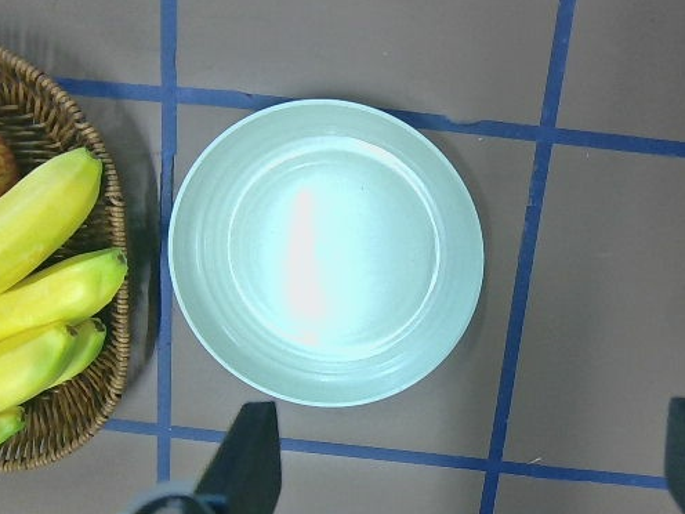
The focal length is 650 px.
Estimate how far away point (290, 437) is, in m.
0.465
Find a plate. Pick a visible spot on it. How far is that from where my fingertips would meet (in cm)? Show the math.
Where the fingertips would meet: pixel (471, 414), depth ~ 15.9 cm
Plate: pixel (326, 256), depth ~ 42.2 cm
Ahead = object depth - fingertip depth = 42.2 - 15.9 = 26.3 cm
Right of the fingertips ~ -7.6 cm
Down from the fingertips ~ -4.0 cm
Straight-line distance = sqrt(ahead**2 + right**2 + down**2) = sqrt(26.3**2 + (-7.6)**2 + (-4.0)**2) = 27.7 cm
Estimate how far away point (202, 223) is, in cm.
40.7
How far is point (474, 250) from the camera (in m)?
0.404
